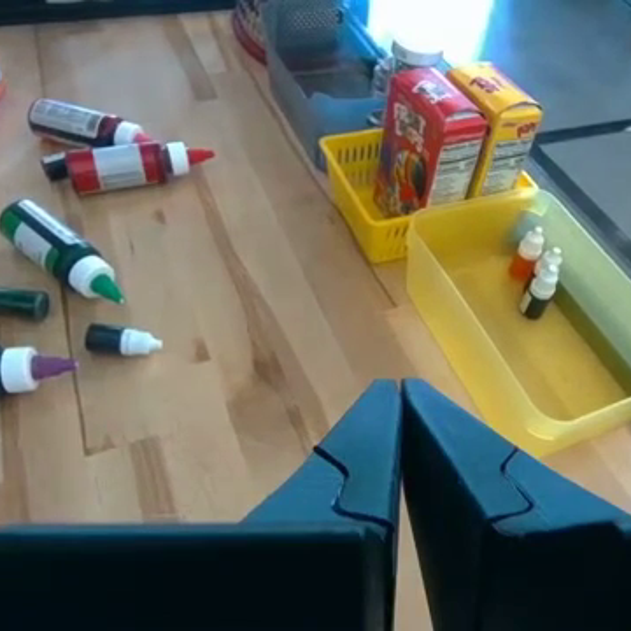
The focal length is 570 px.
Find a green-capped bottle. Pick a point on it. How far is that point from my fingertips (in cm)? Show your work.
Where the fingertips would meet: pixel (410, 408), depth ≈ 10.9 cm
Green-capped bottle: pixel (34, 230), depth ≈ 40.2 cm
Ahead = object depth - fingertip depth = 40.2 - 10.9 = 29.3 cm
Right of the fingertips ≈ -23.9 cm
Down from the fingertips ≈ -7.6 cm
Straight-line distance = √(ahead² + right² + down²) = √(29.3² + (-23.9)² + (-7.6)²) = 38.6 cm
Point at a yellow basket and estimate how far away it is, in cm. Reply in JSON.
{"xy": [349, 149], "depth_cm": 48.1}
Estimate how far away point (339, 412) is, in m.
0.37
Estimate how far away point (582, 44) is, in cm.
270.2
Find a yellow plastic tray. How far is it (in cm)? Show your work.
Position in the image: (563, 374)
Opposite edges: (454, 367), (606, 258)
Size in pixels = √((606 - 454)² + (367 - 258)²) = 187 px
Actual size ≈ 13.6 cm
Depth = focal length × actual size / size in pixels = 570 × 13.6 / 187 = 41.5 cm
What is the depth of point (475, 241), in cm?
46.0
